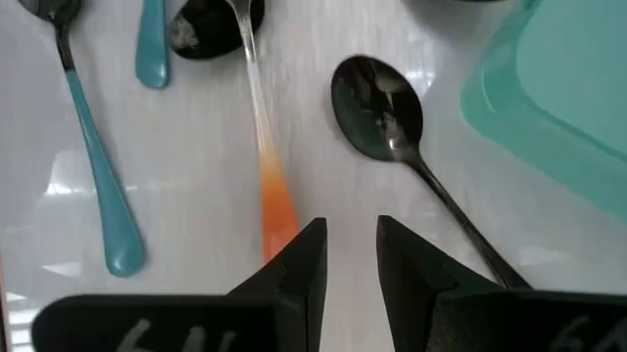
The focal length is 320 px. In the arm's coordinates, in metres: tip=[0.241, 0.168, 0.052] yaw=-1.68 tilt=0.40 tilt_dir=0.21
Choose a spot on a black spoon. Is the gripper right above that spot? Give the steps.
Black spoon: at (206, 37)
Spot straight below the gripper: (351, 215)
Gap right in the picture ~ -0.069 m
Gap up in the picture ~ 0.085 m
Picture right, in the arm's axes = (cos(yaw), sin(yaw)) = (cos(-1.68), sin(-1.68)) = (-0.109, -0.994)
Picture up, in the arm's axes = (-sin(yaw), cos(yaw)) = (0.994, -0.109)
Move = gap right * picture right + gap up * picture up = -0.069 * (-0.109, -0.994) + 0.085 * (0.994, -0.109) = (0.092, 0.059) m
New position = tip + move = (0.241, 0.168) + (0.092, 0.059) = (0.333, 0.227) m
Length of the move = sqrt(0.092**2 + 0.059**2) = 0.109 m
Lined up (within 0.02 m)? 0.109 >= 0.02, so no
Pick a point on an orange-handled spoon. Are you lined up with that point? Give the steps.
Orange-handled spoon: at (279, 224)
Spot straight below the gripper: (351, 215)
Gap right in the picture ~ -0.037 m
Gap up in the picture ~ -0.005 m
Picture right, in the arm's axes = (cos(yaw), sin(yaw)) = (cos(-1.68), sin(-1.68)) = (-0.109, -0.994)
Picture up, in the arm's axes = (-sin(yaw), cos(yaw)) = (0.994, -0.109)
Move = gap right * picture right + gap up * picture up = -0.037 * (-0.109, -0.994) + (-0.005) * (0.994, -0.109) = (-0.001, 0.037) m
New position = tip + move = (0.241, 0.168) + (-0.001, 0.037) = (0.240, 0.205) m
Length of the move = sqrt((-0.001)**2 + 0.037**2) = 0.037 m
Lined up (within 0.02 m)? 0.037 >= 0.02, so no
